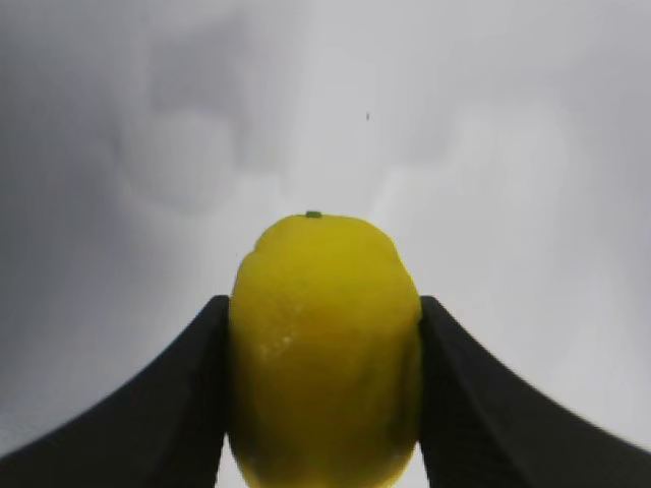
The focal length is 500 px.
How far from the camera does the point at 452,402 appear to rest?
8.5 cm

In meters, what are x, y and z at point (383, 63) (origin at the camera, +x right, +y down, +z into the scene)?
(0.022, -0.065, 0.200)

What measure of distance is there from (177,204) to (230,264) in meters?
0.031

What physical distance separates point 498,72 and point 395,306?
0.466 ft

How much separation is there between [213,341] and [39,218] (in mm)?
134

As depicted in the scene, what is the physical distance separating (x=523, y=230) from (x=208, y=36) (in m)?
0.148

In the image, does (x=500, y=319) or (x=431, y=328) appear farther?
(x=500, y=319)

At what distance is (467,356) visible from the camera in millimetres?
89

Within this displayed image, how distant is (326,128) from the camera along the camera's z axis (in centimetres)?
19.9

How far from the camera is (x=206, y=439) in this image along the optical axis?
89 millimetres

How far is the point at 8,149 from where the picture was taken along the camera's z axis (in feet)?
0.625

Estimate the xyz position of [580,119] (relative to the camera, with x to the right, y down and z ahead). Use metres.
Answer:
(0.104, -0.044, 0.207)

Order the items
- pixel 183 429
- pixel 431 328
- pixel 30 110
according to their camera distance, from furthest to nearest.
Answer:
pixel 30 110 > pixel 431 328 > pixel 183 429

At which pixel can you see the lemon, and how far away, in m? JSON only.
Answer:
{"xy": [322, 350], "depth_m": 0.093}

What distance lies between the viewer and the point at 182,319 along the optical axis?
197mm

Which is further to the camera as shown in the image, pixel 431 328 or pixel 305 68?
pixel 305 68

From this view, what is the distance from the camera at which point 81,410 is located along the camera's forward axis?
7.68 inches

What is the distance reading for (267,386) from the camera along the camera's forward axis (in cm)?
9.5
